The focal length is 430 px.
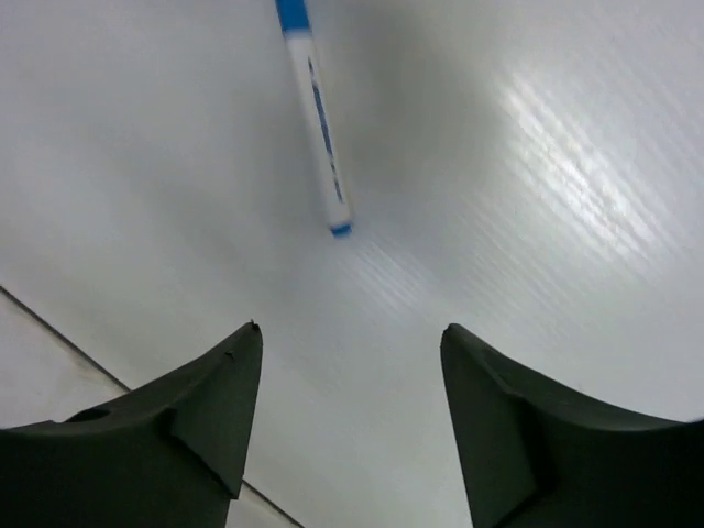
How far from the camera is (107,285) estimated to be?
272 millimetres

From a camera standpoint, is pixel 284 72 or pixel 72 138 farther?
pixel 72 138

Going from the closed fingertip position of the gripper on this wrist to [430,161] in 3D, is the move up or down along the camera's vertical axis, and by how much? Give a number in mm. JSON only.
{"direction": "up", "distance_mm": 72}

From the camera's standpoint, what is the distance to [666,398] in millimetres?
226

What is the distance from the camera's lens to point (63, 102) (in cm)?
22.8

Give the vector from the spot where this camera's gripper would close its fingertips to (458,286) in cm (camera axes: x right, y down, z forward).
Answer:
(5.4, -1.3, 7.5)

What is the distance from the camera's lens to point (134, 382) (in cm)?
30.2

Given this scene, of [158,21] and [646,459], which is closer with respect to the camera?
[646,459]

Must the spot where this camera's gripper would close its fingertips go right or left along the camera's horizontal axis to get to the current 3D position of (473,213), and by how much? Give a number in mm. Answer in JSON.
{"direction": "right", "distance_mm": 57}

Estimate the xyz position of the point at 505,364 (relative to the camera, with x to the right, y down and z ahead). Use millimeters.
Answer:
(35, 23, 103)

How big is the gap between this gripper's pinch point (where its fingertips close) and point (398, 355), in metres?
0.107

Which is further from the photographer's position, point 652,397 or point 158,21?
point 652,397

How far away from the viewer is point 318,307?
0.809ft

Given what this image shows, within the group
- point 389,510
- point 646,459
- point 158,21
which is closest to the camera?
point 646,459

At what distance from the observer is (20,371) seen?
31.6 cm

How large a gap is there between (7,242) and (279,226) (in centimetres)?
18.9

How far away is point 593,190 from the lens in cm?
19.3

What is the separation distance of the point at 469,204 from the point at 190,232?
0.153 metres

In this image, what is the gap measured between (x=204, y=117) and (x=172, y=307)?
0.120m

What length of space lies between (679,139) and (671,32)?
0.041m

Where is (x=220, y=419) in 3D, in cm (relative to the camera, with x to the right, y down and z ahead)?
(-3.3, 3.5, 10.2)

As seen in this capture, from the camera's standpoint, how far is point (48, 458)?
1.82 inches

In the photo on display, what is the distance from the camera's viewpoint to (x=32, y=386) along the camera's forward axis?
0.320m

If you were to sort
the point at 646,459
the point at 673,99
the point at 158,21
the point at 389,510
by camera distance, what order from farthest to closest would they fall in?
1. the point at 389,510
2. the point at 158,21
3. the point at 673,99
4. the point at 646,459

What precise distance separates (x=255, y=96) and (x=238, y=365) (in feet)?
0.466

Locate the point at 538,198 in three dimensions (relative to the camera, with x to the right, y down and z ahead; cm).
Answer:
(8.2, -3.3, 19.9)

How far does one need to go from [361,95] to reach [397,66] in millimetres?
20
